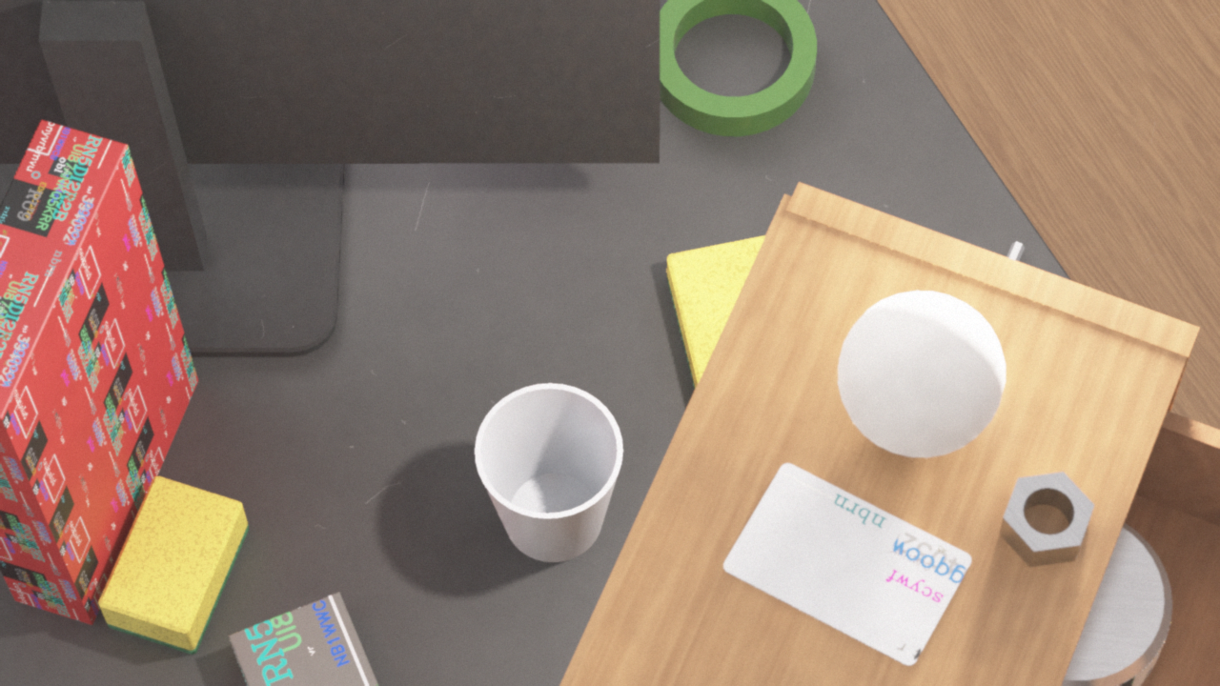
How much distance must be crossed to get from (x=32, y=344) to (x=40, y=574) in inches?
9.10

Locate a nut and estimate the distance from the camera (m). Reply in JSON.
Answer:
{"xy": [1057, 497], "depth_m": 1.272}

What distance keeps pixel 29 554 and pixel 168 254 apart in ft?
0.777

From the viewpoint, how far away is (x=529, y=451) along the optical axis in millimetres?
1873

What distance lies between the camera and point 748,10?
6.683ft

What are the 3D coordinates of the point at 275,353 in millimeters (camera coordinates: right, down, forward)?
(-203, 6, 1934)

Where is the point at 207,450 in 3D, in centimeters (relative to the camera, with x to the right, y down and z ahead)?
(-24.2, 6.5, 191.3)

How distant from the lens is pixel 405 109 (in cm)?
183.0

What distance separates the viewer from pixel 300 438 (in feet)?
6.286

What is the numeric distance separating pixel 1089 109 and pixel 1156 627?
5.217ft

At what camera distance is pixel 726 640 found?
4.127ft

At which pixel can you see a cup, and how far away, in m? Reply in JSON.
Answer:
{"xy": [550, 468], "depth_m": 1.894}

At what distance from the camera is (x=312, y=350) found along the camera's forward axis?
1937 millimetres

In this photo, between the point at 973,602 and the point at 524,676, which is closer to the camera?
the point at 973,602

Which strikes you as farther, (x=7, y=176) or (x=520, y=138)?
(x=7, y=176)

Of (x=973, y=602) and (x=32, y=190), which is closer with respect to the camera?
(x=973, y=602)

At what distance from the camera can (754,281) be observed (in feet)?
4.357

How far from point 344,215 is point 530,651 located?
1.027 feet

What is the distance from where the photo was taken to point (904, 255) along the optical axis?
133.2 cm
